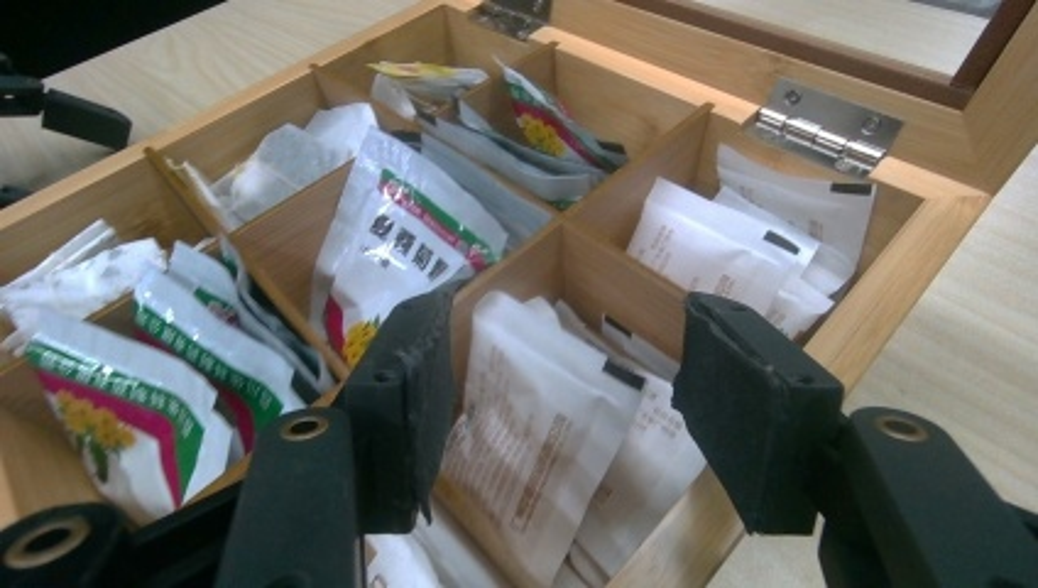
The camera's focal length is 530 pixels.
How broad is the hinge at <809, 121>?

Roughly 1.9 centimetres.

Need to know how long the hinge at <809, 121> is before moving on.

It measures roughly 3.6 centimetres.

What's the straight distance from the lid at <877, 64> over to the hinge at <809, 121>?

Roughly 2.2 centimetres in a straight line.

